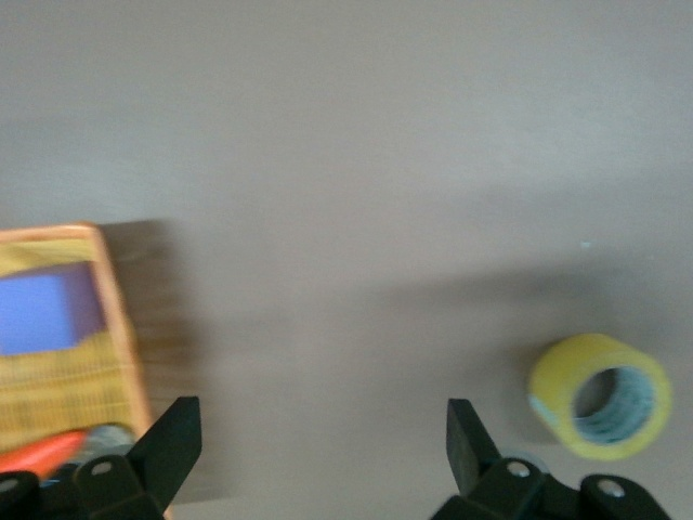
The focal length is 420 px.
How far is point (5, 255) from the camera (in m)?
0.341
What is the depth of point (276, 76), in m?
0.368
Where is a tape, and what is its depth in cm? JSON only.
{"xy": [562, 388], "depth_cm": 37.2}
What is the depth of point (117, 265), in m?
0.383
